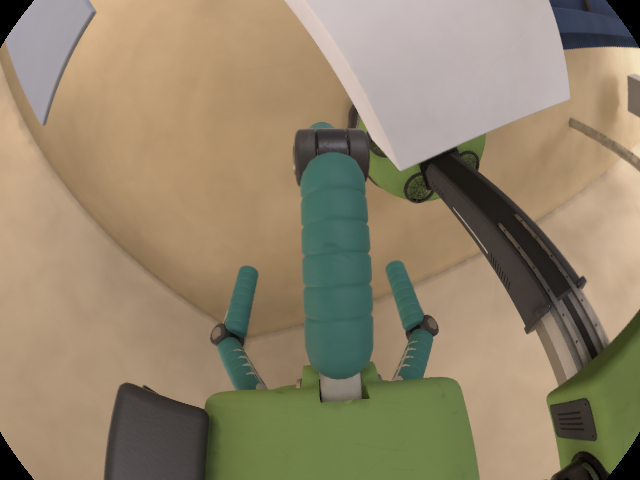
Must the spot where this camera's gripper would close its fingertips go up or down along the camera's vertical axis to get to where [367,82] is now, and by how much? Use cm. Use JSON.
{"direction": "up", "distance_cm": 8.5}

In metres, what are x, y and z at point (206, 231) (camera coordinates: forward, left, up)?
(1.195, 0.660, 0.049)

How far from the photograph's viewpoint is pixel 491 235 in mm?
421

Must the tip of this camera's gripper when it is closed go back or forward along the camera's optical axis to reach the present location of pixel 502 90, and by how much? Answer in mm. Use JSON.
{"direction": "back", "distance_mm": 38}

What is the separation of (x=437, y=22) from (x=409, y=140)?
0.082 m

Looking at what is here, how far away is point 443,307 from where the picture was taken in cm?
131.9

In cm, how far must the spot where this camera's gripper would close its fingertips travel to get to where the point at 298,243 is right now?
115.3

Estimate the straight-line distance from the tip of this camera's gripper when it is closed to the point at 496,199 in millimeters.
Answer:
581

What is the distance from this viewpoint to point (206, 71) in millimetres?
657

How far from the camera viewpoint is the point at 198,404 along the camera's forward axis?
1243 millimetres

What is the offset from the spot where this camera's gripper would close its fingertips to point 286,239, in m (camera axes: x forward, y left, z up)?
(1.124, 0.190, 0.000)

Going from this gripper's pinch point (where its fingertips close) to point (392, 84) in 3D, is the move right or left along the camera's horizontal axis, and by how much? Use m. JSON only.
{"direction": "right", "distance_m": 0.040}

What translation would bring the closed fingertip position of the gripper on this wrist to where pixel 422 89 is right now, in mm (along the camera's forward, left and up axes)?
(-29, -59, 86)

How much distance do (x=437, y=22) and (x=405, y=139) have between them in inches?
3.22

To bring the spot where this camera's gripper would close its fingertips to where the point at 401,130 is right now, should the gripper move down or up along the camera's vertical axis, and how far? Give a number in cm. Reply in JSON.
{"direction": "up", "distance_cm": 6.4}

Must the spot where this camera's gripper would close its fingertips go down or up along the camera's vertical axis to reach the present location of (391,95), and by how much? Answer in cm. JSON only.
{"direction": "up", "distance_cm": 8.0}

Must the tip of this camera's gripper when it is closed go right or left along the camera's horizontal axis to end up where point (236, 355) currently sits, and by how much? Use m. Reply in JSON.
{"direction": "left", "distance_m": 0.042}

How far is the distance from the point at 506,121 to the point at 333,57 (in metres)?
0.132

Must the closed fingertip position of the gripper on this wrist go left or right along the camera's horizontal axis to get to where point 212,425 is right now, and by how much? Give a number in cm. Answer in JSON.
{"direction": "left", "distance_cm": 2.5}

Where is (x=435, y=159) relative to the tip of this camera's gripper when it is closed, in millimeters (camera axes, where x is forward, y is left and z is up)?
(577, -419, 290)
